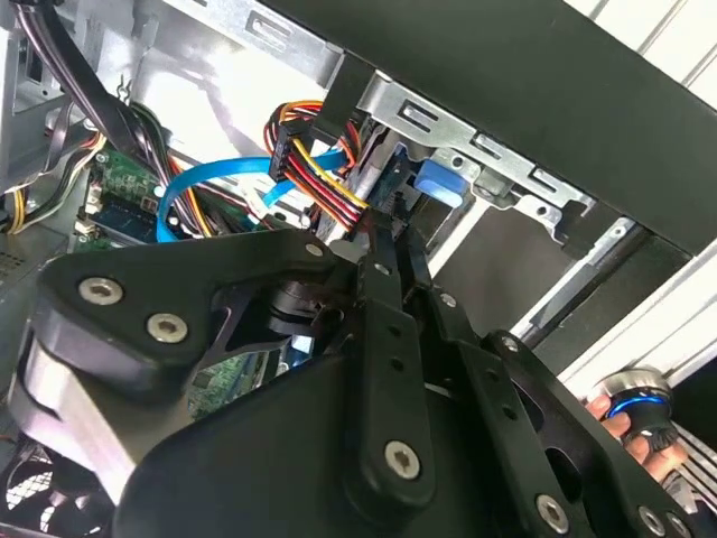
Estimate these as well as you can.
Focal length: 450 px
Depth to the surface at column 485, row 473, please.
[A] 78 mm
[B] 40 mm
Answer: A
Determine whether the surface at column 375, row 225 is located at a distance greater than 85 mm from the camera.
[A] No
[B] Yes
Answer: B
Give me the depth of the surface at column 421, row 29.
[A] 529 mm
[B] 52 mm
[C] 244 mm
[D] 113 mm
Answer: D
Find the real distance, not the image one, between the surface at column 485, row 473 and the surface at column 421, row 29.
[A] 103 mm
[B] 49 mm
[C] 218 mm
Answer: A
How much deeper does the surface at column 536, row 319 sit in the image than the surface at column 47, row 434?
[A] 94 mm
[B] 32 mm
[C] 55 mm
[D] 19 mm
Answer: A
